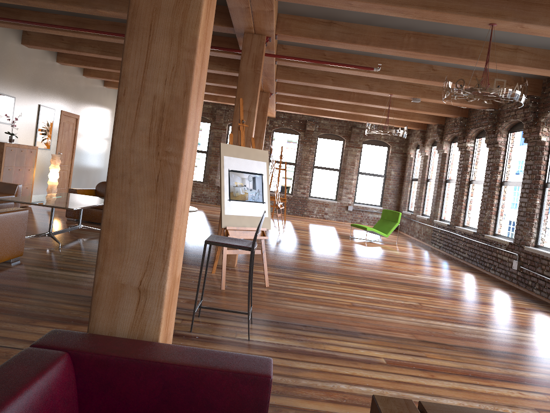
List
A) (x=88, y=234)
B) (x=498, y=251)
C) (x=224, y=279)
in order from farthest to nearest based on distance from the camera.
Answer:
(x=498, y=251) > (x=88, y=234) > (x=224, y=279)

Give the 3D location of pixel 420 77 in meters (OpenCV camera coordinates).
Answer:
(2.36, -1.74, 7.70)

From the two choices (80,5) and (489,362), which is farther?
(80,5)

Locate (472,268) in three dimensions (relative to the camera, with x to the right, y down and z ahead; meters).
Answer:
(3.84, 1.62, 9.26)

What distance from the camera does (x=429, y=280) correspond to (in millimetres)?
7255

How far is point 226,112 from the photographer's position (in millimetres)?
15433

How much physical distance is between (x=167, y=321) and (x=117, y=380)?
37cm

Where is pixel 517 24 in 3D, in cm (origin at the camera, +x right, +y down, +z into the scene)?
(245, -162, 481)

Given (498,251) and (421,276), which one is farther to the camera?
(498,251)

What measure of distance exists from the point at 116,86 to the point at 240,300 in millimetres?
10518

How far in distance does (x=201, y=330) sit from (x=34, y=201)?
340cm

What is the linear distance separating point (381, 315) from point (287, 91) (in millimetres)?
6733

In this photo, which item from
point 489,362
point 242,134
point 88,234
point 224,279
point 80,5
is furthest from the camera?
point 88,234

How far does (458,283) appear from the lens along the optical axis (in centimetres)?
736

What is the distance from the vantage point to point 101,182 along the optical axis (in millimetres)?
9008

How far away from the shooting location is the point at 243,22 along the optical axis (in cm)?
581

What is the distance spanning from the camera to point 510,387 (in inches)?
135

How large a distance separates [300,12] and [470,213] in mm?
6392

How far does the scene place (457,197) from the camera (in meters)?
10.7

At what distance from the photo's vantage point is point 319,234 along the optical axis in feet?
37.9

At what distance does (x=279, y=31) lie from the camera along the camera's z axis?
20.4 ft

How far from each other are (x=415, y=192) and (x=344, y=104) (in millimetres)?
4177

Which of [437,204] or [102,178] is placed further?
[102,178]
